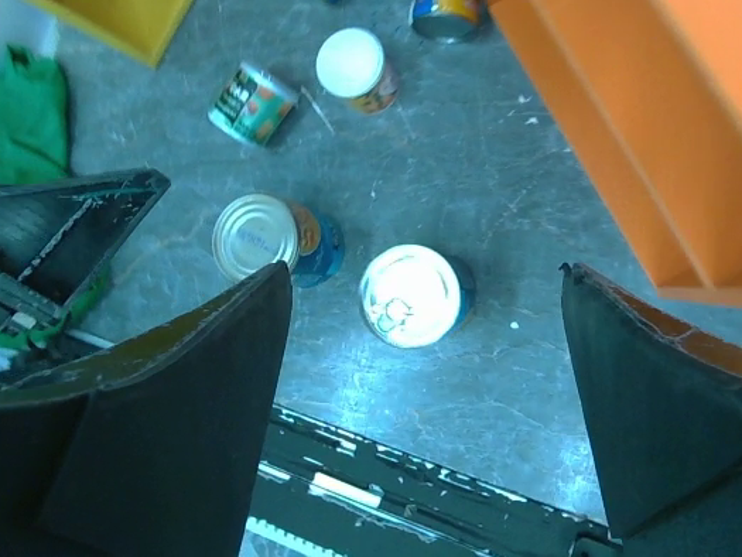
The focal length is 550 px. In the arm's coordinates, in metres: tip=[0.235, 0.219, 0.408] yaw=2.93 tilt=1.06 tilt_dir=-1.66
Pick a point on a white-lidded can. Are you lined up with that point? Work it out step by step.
White-lidded can: at (354, 69)
Spot straight below the gripper: (511, 299)
Offset right in the image ≈ -0.138 m
Offset up in the image ≈ 0.213 m
Image right, in the arm's axes = (cos(yaw), sin(yaw)) = (cos(2.93), sin(2.93)) = (-0.978, 0.210)
Image up, in the arm's axes = (-sin(yaw), cos(yaw)) = (-0.210, -0.978)
Move = offset right × image right + offset up × image up = -0.138 × (-0.978, 0.210) + 0.213 × (-0.210, -0.978) = (0.090, -0.237) m
Target = tip + move = (0.235, 0.219) + (0.090, -0.237) = (0.325, -0.018) m
Distance to move = √(0.090² + (-0.237)²) = 0.254 m
Lined up (within 0.02 m)? 0.254 ≥ 0.02, so no
